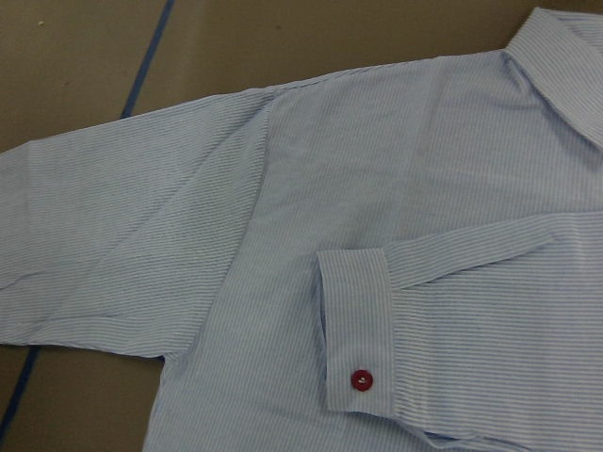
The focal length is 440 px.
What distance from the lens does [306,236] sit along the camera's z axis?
1.007 ft

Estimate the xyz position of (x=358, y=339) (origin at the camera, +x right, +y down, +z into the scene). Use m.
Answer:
(0.036, 0.073, 0.277)

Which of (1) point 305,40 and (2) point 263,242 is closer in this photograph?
(2) point 263,242

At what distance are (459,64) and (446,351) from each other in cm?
20.5

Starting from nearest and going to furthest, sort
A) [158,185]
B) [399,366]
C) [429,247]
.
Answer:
[399,366], [429,247], [158,185]

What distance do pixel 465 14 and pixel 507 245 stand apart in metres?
0.183

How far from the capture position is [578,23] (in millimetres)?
315

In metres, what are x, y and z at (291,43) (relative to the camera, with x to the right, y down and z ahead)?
(-0.009, -0.149, 0.359)

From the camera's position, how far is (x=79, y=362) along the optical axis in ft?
1.061

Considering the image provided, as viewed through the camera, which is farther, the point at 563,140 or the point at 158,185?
the point at 158,185

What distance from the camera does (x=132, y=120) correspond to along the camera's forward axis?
1.204 ft

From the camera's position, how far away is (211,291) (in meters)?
0.308

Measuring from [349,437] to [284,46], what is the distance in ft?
0.970

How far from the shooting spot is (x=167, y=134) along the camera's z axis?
0.356 m

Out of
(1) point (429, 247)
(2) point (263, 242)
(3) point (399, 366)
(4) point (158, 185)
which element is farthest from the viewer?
(4) point (158, 185)

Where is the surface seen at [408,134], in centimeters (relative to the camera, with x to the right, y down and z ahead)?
(7.7, -6.6, 31.7)

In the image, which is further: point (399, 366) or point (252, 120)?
point (252, 120)

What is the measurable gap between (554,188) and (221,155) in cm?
23.7

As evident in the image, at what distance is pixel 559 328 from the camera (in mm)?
262

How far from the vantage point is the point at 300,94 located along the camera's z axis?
34.4 centimetres

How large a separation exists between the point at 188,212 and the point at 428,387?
0.206 metres

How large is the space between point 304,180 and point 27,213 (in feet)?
0.778

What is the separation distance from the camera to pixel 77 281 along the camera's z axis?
0.338 meters
